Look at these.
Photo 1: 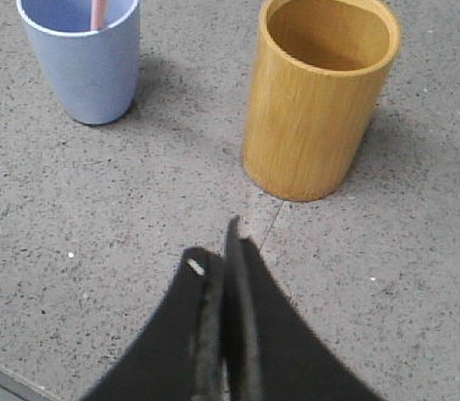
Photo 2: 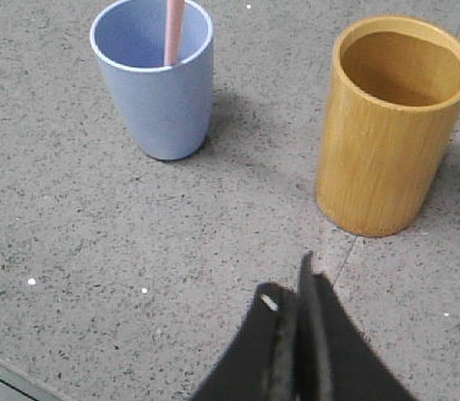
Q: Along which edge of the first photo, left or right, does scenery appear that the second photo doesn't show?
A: Right.
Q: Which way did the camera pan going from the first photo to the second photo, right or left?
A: Left.
